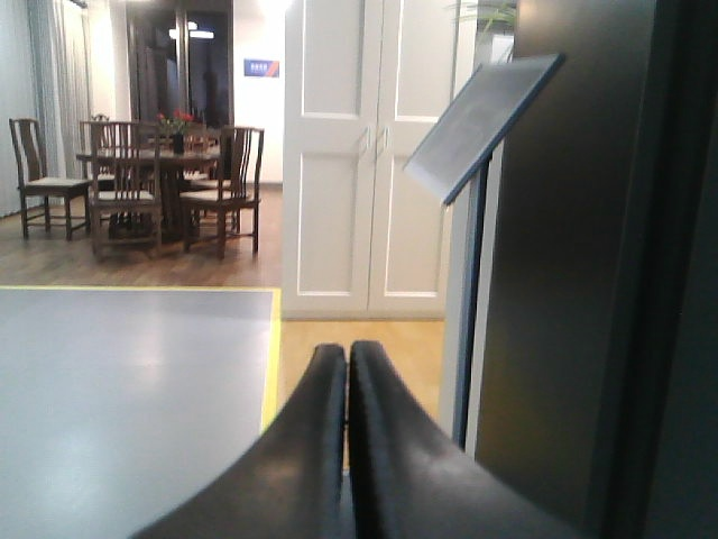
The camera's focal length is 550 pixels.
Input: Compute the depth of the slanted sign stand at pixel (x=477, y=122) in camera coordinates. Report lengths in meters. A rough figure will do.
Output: 0.76 m
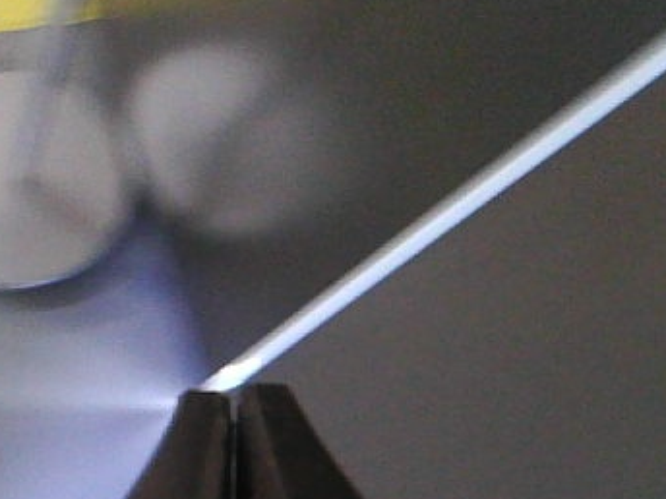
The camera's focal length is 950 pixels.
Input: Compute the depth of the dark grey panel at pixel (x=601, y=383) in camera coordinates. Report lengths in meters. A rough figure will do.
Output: 0.52 m
